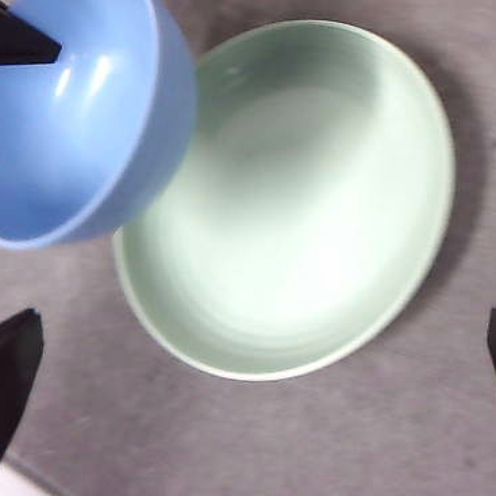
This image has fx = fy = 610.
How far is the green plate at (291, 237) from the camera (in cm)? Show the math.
Physical size ≈ 19.4 cm
Opposite edges: (213, 372), (377, 36)
Size in the image = √((377 - 213)² + (372 - 36)²) = 374 px
Depth = focal length × physical size / size in the image = 610 × 19.4 / 374 = 31.6 cm
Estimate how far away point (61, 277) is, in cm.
41.1
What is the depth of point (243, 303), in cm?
33.7
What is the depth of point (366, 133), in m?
0.339
